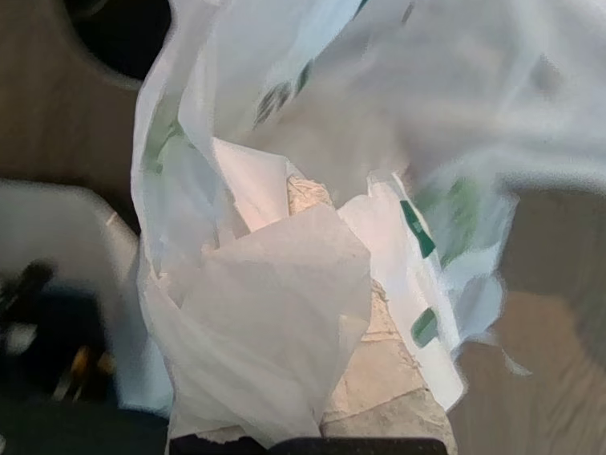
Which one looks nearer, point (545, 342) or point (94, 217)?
point (94, 217)

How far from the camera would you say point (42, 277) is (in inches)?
19.33

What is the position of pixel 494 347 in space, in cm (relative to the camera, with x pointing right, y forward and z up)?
(26.4, 76.9, -16.9)

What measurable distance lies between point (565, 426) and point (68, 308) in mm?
685

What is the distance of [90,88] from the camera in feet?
2.339

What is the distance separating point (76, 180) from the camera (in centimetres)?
72.3

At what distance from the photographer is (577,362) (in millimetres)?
774

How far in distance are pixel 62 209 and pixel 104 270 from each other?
73 mm

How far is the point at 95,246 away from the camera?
0.491 metres

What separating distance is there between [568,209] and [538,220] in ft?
0.134

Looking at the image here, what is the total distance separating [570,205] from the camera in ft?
2.466

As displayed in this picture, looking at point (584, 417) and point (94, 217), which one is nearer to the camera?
point (94, 217)

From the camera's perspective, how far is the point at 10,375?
504 millimetres

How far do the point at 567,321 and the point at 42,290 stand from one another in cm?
68.6

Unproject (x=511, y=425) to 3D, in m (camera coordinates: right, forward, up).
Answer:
(0.286, 0.768, -0.276)

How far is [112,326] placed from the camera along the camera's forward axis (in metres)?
0.503

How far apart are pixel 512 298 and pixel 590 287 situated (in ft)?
0.347

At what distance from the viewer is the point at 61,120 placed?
0.715 metres

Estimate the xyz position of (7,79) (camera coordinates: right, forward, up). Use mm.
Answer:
(-435, 710, 217)

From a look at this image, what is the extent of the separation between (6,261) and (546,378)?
716mm
